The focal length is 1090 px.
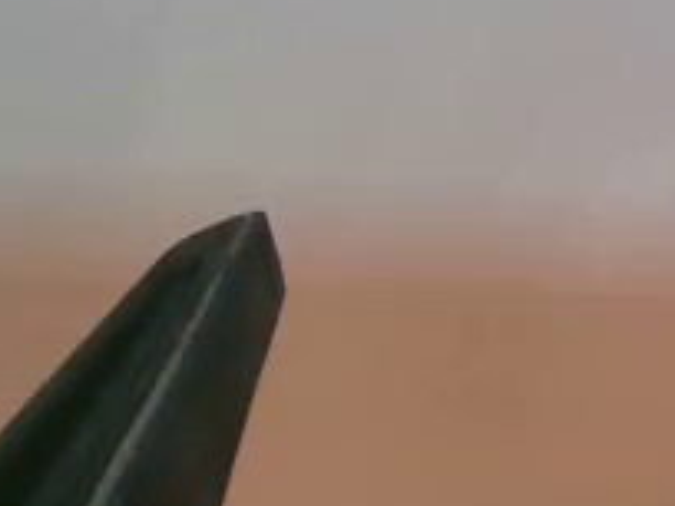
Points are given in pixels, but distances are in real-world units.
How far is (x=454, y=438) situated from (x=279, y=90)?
0.49 metres

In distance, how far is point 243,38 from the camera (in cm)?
98.4

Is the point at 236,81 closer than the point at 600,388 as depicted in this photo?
No

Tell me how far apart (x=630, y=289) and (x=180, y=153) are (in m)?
0.42

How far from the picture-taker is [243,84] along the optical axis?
39.54 inches

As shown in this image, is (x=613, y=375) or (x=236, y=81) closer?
(x=613, y=375)

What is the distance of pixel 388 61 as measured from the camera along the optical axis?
96.3cm

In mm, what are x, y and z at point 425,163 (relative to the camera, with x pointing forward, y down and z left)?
(924, -75, -76)

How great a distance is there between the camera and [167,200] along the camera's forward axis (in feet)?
2.84

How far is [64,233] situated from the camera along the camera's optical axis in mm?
819

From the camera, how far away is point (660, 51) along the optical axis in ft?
2.97

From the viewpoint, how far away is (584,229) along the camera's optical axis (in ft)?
2.65

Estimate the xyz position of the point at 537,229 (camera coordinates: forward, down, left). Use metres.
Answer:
(0.810, -0.018, -0.151)

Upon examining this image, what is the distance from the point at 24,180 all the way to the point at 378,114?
0.950 ft

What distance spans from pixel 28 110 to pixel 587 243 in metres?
0.54

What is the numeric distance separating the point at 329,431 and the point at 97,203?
1.118ft

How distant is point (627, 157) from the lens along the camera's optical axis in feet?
3.11

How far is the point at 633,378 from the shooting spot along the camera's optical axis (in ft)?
2.05

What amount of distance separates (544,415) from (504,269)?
0.17 metres

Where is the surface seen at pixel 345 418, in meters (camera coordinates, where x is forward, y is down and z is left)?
(0.603, 0.090, -0.007)
